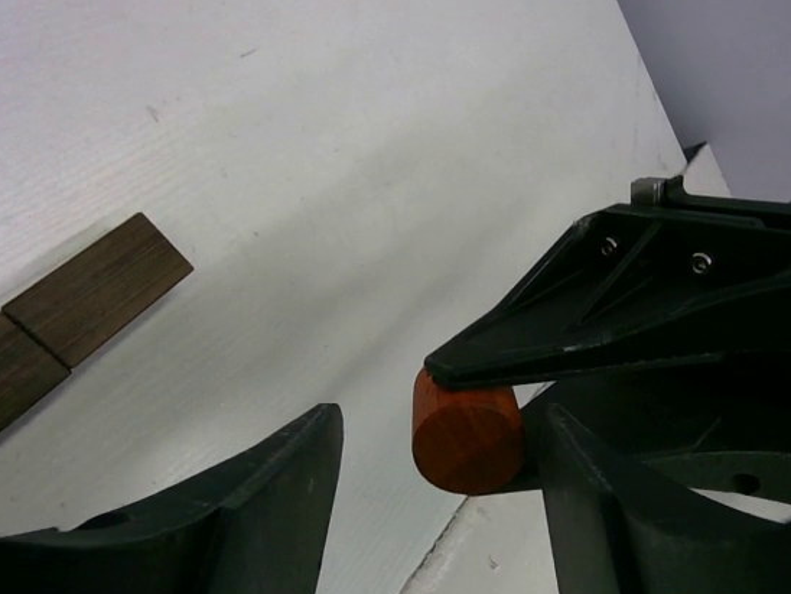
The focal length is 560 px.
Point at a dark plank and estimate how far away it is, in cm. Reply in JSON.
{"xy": [91, 295], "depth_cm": 20.7}
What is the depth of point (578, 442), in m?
0.111
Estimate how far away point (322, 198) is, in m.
0.318
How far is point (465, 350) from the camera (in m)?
0.156
